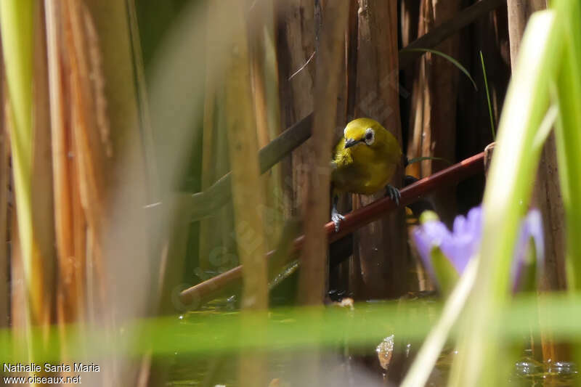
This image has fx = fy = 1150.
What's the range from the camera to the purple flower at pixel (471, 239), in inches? 26.4 inches
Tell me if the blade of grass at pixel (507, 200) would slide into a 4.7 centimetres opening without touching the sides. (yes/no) yes
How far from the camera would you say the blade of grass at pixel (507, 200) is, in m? 0.606 metres
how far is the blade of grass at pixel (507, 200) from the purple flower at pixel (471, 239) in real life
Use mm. 69 millimetres
